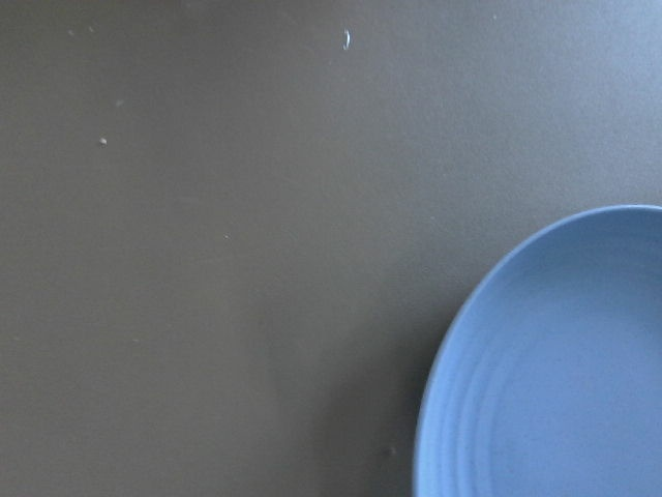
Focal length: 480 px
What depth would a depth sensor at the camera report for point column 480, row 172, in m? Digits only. 0.233
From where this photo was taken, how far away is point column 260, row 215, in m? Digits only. 0.207
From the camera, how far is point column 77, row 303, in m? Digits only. 0.186
